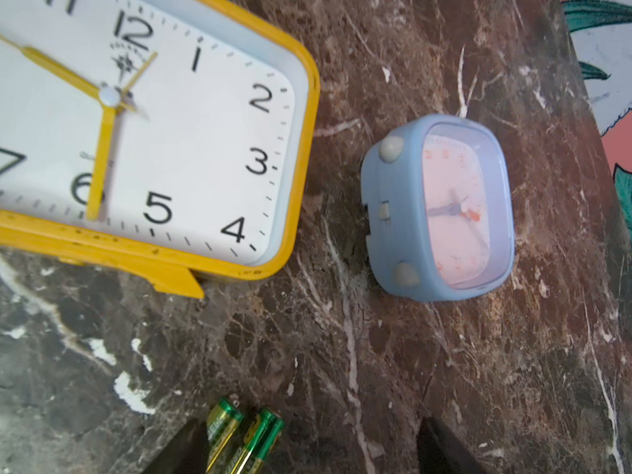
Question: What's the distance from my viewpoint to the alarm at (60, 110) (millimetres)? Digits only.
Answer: 105

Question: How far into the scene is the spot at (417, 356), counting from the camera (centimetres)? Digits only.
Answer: 20.0

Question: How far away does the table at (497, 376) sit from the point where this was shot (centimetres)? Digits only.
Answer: 23.1

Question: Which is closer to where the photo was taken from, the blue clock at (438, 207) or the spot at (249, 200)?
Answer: spot at (249, 200)

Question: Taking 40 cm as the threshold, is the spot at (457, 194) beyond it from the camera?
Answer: no

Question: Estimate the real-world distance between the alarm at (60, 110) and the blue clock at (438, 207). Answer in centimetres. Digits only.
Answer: 16.3

